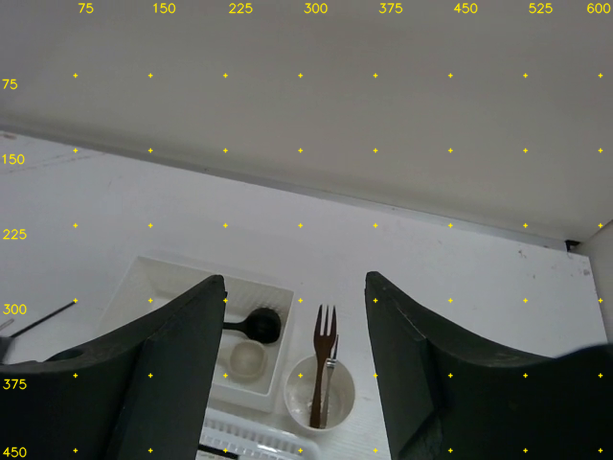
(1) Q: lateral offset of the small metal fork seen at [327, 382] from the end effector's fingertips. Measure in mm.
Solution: right: 27
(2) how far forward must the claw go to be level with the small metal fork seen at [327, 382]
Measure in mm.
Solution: 61
